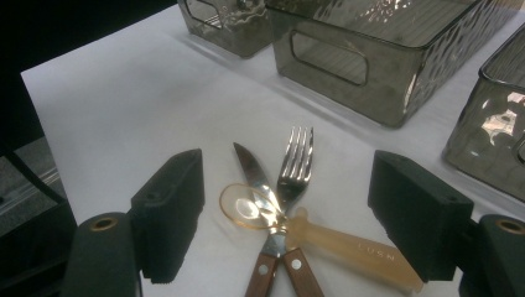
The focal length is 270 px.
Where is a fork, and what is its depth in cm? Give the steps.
Pixel: (296, 168)
Opposite edges: (283, 165), (310, 173)
Span in the image = √((310 − 283)² + (173 − 165)²) = 28 px
Physical span ≈ 2.3 cm
Distance from the camera = focal length × physical span / span in the image = 270 × 2.3 / 28 = 22.2 cm
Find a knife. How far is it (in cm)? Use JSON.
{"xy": [296, 262], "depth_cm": 16.1}
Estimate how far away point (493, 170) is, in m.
0.172
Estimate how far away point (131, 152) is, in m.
0.266
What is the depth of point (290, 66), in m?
0.282
